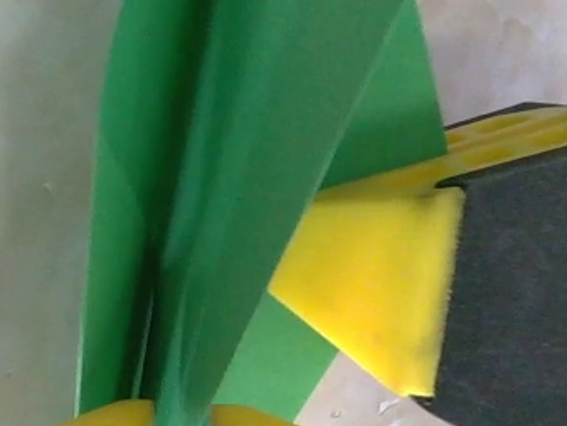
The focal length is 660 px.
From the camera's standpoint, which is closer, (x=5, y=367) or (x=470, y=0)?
(x=5, y=367)

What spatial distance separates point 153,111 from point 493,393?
0.228ft

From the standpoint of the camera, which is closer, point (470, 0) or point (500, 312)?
point (500, 312)

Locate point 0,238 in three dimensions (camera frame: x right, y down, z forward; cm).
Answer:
(-4.6, 0.4, 10.2)

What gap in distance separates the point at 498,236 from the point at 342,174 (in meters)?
0.027

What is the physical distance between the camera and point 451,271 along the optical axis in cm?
10.4

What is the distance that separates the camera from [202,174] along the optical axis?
106mm

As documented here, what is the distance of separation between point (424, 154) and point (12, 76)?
71 millimetres

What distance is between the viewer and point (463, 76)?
0.637 ft

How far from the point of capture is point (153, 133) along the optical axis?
0.110 m

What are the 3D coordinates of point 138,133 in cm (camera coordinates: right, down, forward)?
(-2.4, -1.3, 10.9)

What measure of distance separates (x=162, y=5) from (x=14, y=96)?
0.029 m

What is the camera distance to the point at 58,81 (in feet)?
0.339

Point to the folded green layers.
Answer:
(273,56)

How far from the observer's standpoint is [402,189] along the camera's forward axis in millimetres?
107

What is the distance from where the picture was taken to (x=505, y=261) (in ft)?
0.337

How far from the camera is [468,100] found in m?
0.199

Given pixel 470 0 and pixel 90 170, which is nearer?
pixel 90 170
